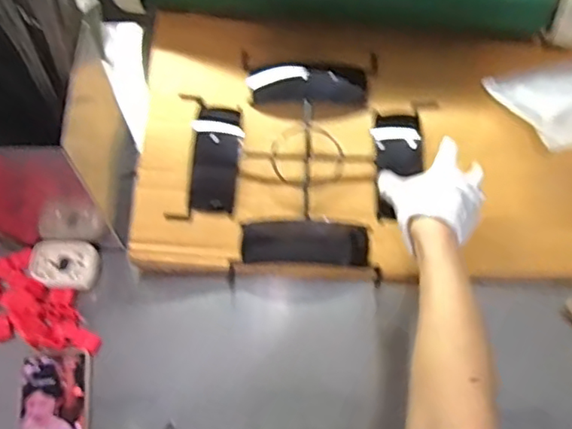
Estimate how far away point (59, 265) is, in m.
0.672
